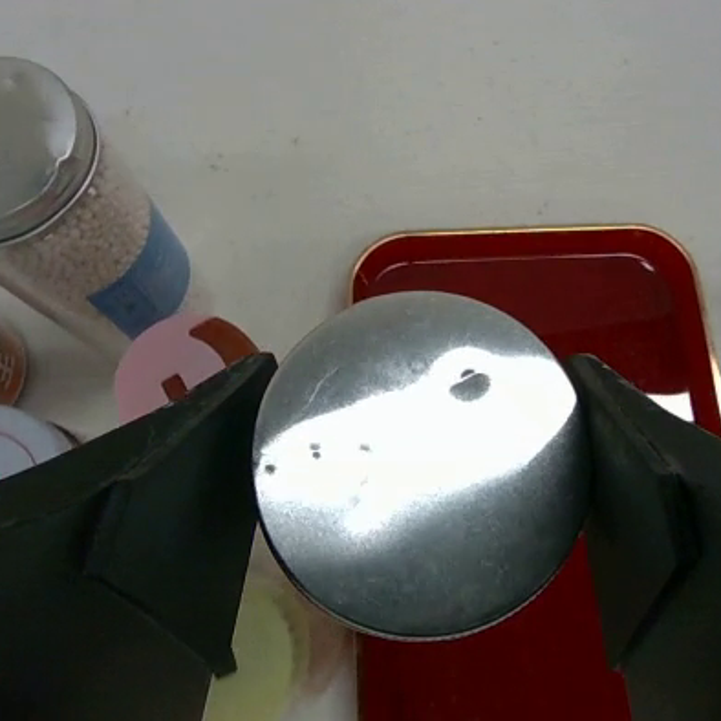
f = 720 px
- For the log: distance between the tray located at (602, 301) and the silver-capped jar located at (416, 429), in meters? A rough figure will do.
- Approximately 0.25m.
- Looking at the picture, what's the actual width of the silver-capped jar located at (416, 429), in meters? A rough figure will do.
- About 0.06m.
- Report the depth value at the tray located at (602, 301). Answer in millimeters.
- 351mm, roughly.
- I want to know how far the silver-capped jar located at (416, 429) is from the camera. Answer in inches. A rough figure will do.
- The camera is 5in from the silver-capped jar located at (416, 429).
